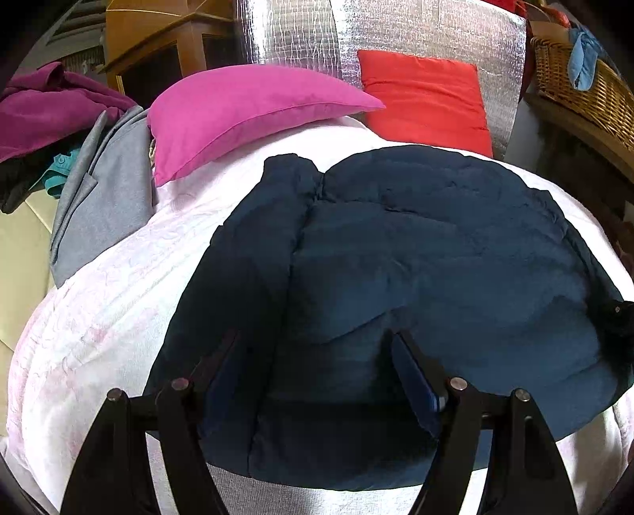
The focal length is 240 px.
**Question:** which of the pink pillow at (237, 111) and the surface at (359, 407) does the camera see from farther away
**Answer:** the pink pillow at (237, 111)

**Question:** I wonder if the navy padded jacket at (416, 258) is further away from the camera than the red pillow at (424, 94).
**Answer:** no

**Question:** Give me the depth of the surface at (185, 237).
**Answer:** 0.295m

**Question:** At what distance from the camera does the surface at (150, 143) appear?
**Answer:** 0.371m

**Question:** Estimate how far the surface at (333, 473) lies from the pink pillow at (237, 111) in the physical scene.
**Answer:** 0.396m

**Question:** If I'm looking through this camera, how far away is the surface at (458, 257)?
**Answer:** 0.144m

